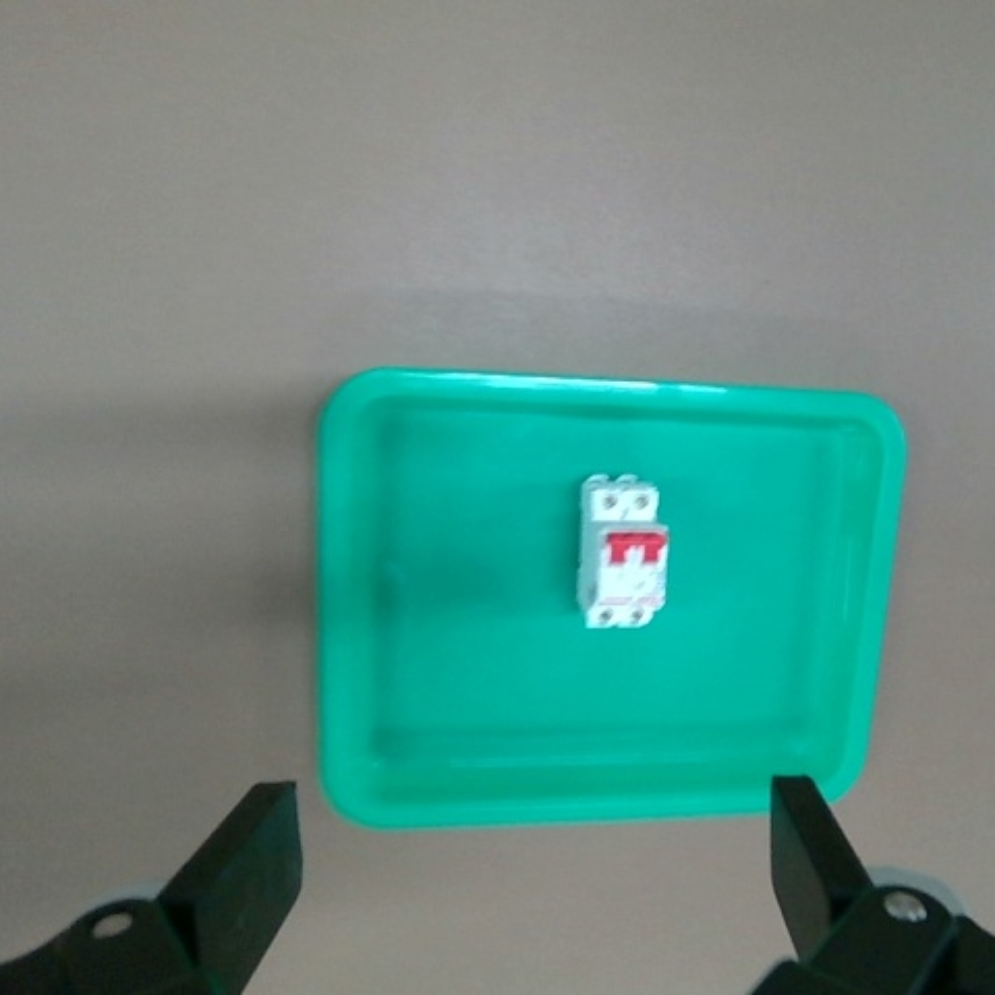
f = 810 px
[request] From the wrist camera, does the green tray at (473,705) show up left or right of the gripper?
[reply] left
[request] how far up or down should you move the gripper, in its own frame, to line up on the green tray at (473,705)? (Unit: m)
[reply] down by 0.100 m
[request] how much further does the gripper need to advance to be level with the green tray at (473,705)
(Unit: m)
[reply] 0.309 m
